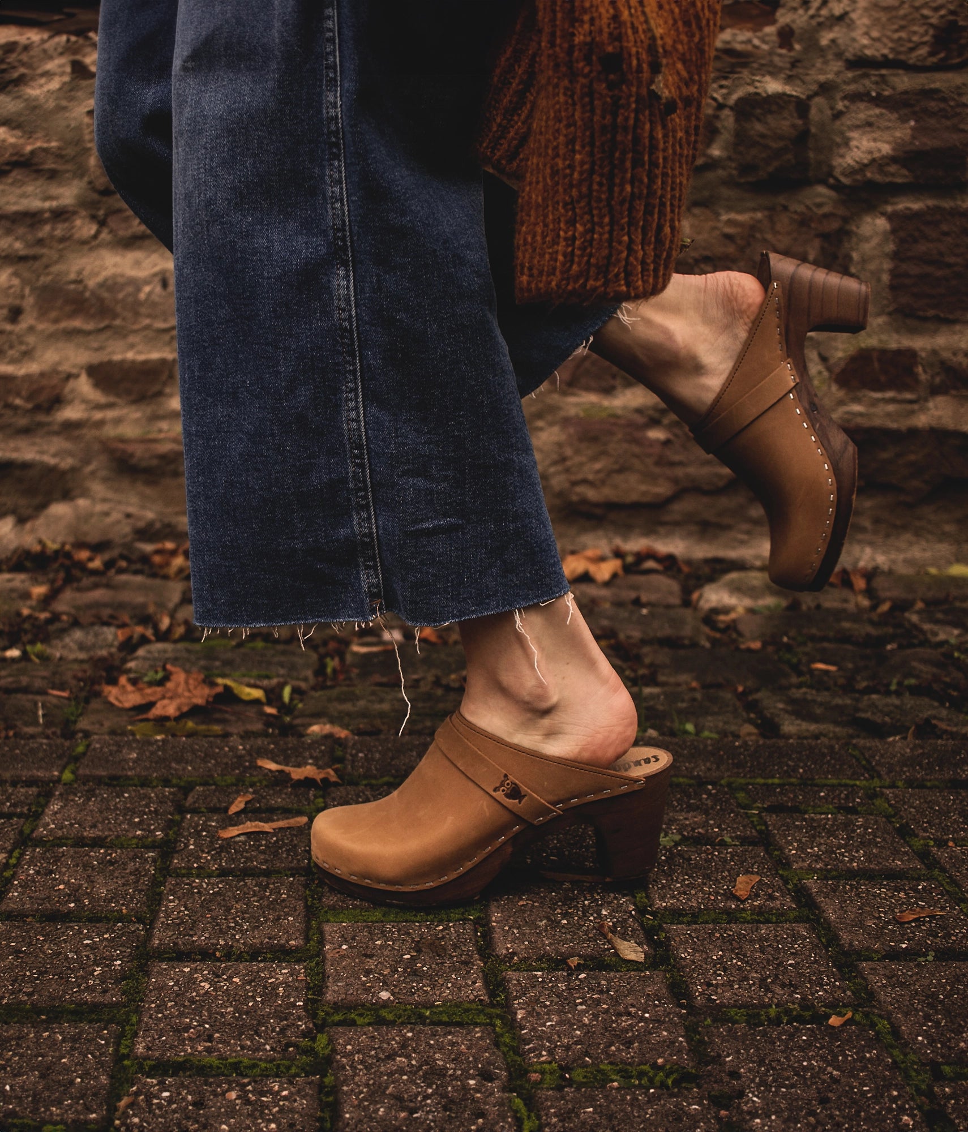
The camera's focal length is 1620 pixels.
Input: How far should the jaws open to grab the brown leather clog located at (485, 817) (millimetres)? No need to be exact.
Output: 113
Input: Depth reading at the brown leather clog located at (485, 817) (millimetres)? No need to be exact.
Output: 1111
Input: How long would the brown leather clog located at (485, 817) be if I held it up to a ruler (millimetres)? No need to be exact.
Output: 248
